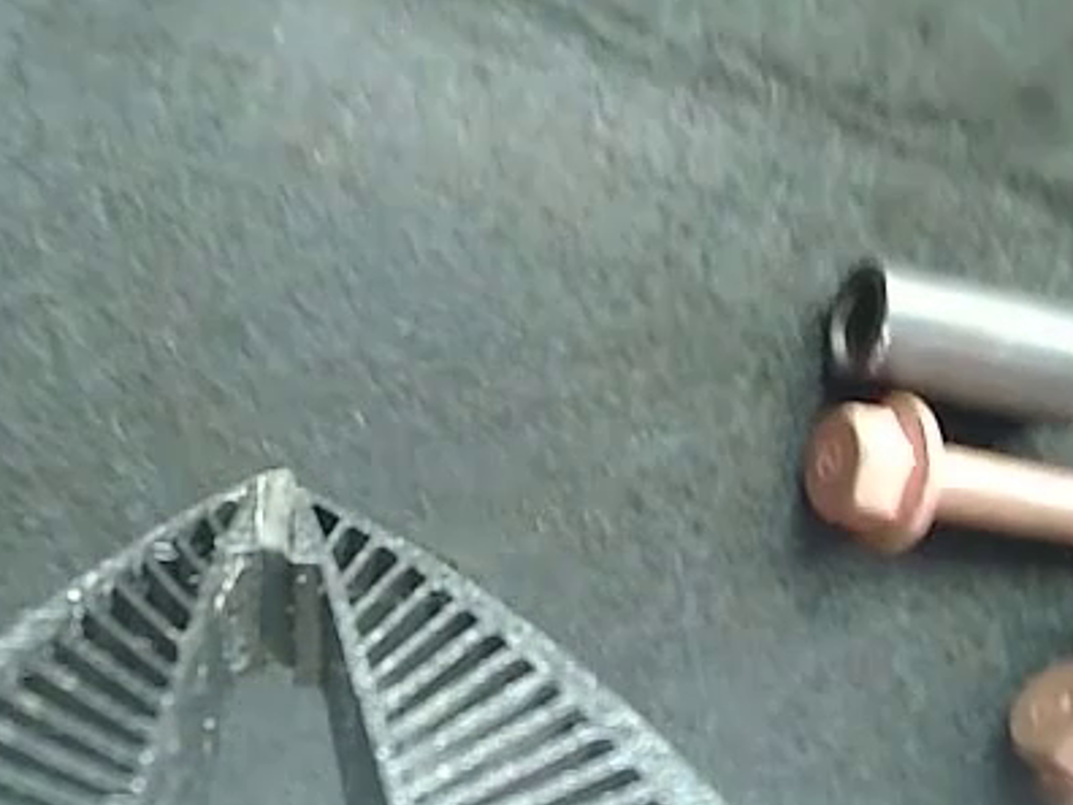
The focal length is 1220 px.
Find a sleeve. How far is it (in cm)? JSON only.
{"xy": [976, 342], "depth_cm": 17.7}
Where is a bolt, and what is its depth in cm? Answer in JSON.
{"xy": [1044, 494], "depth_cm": 17.2}
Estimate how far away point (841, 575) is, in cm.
17.4
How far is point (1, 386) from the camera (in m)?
0.177
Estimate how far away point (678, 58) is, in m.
0.202
